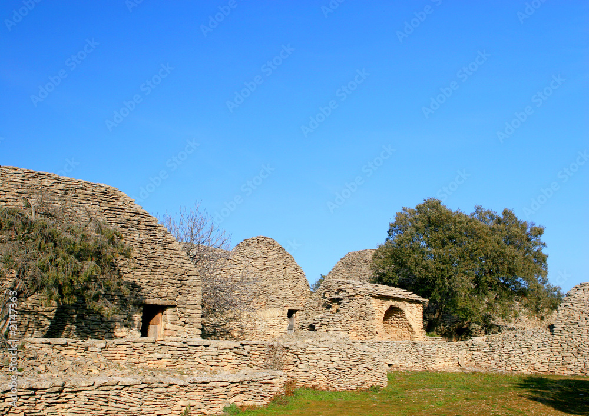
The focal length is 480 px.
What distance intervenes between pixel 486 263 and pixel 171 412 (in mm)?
19968

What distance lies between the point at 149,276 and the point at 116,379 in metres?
5.69

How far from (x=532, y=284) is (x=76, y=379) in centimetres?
2328

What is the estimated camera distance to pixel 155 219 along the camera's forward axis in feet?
56.5

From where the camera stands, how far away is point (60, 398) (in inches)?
409

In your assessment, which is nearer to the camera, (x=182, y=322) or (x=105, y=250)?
(x=105, y=250)

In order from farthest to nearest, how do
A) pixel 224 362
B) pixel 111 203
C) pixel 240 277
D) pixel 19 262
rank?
pixel 240 277 → pixel 111 203 → pixel 224 362 → pixel 19 262

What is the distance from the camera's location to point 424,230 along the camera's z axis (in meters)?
28.5

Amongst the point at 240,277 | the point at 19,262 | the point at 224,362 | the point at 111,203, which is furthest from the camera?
the point at 240,277

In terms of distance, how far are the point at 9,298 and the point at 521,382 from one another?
1624cm

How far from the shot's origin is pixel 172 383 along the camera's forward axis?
11617 millimetres

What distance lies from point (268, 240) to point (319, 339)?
9937 mm

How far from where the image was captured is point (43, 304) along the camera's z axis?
14734 mm

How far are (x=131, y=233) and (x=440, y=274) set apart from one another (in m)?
17.1

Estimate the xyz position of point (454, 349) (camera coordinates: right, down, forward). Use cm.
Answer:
(710, 628, 2141)

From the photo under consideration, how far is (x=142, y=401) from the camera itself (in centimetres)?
1115

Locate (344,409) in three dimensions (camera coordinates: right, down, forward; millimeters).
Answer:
(1284, 5212, 12438)

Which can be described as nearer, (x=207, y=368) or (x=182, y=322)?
(x=207, y=368)

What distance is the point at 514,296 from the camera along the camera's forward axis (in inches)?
1037

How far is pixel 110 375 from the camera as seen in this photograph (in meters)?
11.8

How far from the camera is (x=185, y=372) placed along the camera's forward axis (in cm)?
1320

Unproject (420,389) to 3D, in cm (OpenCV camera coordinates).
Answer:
(401, 580, 1537)
